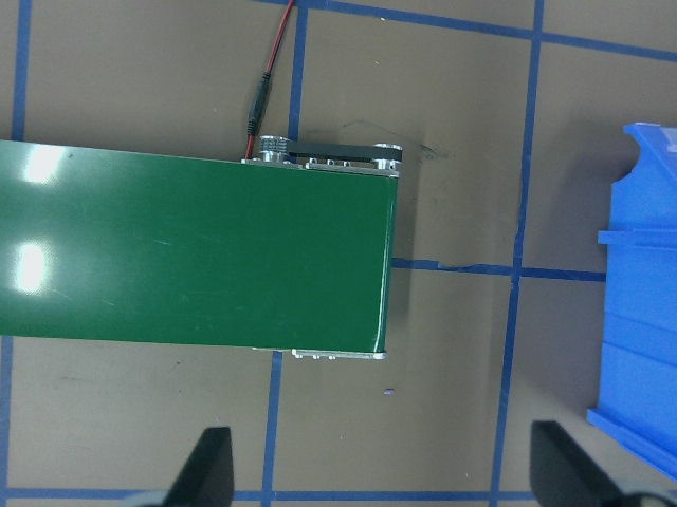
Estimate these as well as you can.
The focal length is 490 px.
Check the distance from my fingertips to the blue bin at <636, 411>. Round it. about 42 centimeters
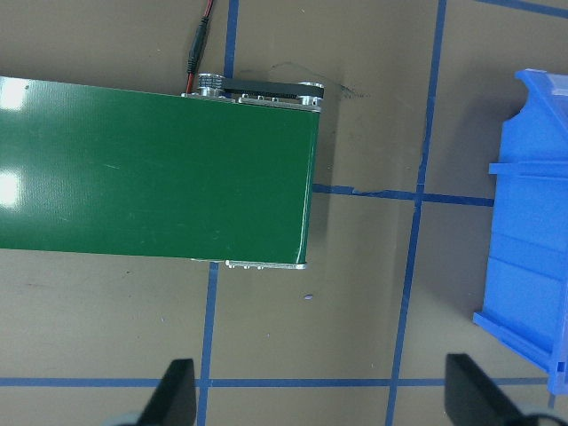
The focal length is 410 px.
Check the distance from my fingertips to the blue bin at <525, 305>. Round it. about 39 centimeters
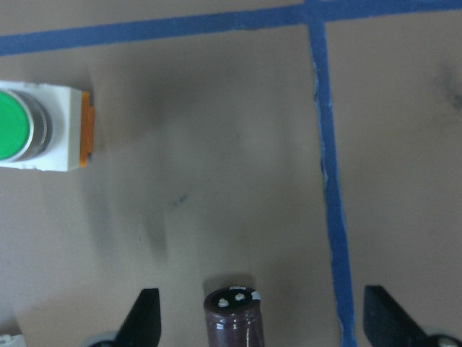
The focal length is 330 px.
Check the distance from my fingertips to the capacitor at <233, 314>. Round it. about 2 centimeters
